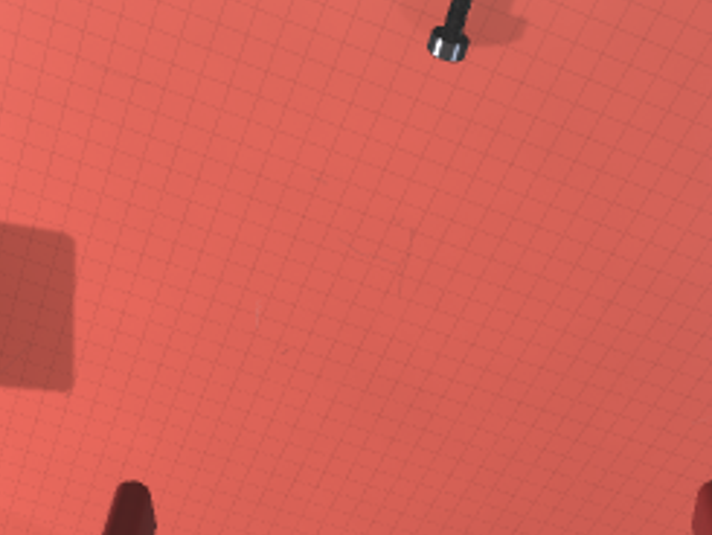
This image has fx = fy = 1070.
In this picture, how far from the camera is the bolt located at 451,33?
roughly 29.7 cm
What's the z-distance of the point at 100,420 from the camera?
roughly 40.7 cm
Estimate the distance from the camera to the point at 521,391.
roughly 38.2 cm
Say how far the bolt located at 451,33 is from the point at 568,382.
roughly 14.2 cm
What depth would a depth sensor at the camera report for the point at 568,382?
roughly 37.8 cm
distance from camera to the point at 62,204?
roughly 35.3 cm
